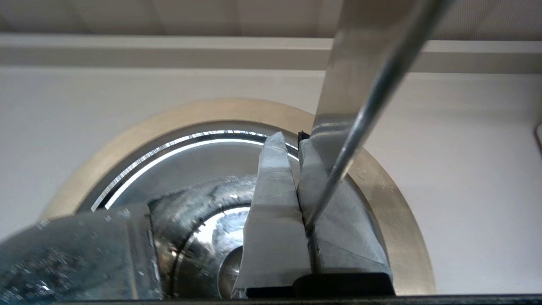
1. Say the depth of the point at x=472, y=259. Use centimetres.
It's about 20.5 centimetres away.
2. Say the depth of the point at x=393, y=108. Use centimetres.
It's about 26.1 centimetres away.
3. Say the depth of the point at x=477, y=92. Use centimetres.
It's about 26.7 centimetres away.
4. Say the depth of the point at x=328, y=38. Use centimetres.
It's about 26.9 centimetres away.
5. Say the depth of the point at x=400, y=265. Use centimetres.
It's about 20.1 centimetres away.
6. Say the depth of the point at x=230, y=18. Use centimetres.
It's about 25.0 centimetres away.
